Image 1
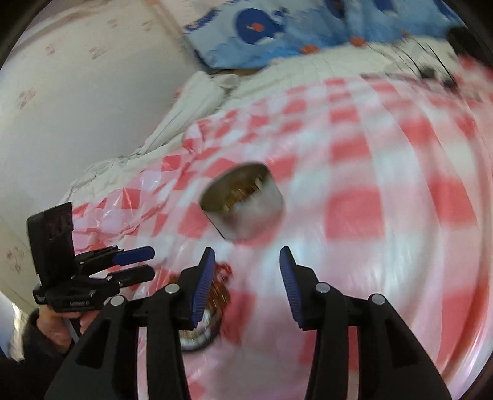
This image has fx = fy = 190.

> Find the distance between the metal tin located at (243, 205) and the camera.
7.6 inches
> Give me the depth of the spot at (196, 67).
36.9 inches
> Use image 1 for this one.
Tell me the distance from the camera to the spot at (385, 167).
6.4 inches
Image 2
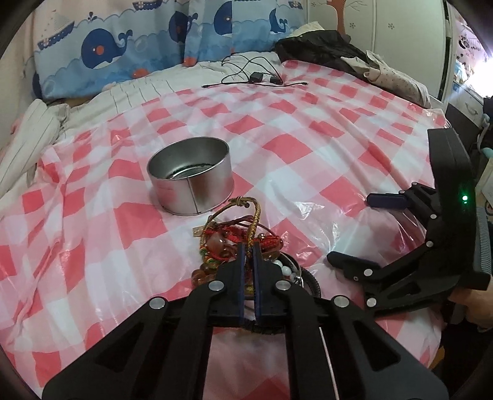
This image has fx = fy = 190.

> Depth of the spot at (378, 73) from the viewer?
17.2 inches
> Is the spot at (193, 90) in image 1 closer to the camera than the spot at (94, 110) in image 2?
Nope
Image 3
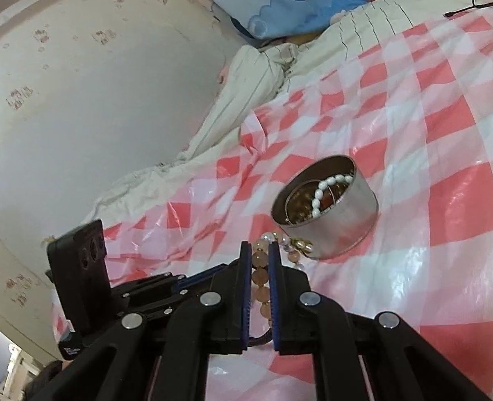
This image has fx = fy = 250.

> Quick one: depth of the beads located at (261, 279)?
5.0 inches
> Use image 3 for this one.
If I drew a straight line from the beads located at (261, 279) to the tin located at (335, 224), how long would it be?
4.0 inches
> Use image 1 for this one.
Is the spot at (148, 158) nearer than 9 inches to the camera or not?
Nope
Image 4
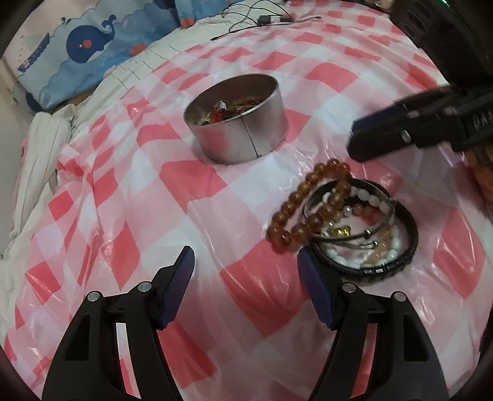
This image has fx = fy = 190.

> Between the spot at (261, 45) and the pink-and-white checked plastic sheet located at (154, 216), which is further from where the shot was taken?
The spot at (261, 45)
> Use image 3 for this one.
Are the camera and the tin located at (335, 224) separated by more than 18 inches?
Nope
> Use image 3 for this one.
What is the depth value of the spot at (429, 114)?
8.3 inches
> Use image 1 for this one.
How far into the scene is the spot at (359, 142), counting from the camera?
8.5 inches
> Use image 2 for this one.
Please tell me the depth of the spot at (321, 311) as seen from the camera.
2.6 inches
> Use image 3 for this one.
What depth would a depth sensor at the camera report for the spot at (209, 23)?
41.7 inches
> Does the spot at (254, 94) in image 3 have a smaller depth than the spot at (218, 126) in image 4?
Nope
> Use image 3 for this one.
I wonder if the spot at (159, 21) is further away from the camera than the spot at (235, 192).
Yep
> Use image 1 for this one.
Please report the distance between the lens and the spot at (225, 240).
9.5 inches
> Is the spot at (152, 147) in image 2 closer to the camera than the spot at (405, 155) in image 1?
Nope
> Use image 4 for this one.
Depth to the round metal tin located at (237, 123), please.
5.6 inches
